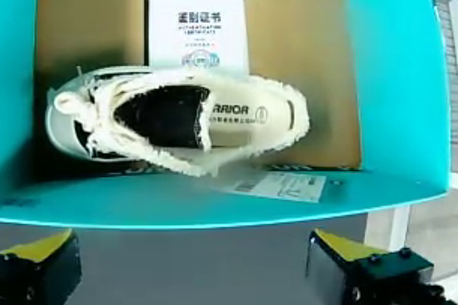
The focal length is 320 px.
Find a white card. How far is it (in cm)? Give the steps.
Location: (191, 30)
Opposite edges: (147, 35), (247, 35)
Apparent size = 247 - 147 = 100 px
Physical size ≈ 11.2 cm
Depth = focal length × physical size / apparent size = 320 × 11.2 / 100 = 35.8 cm
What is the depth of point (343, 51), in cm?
34.5
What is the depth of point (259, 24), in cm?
34.6
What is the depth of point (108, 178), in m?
0.322
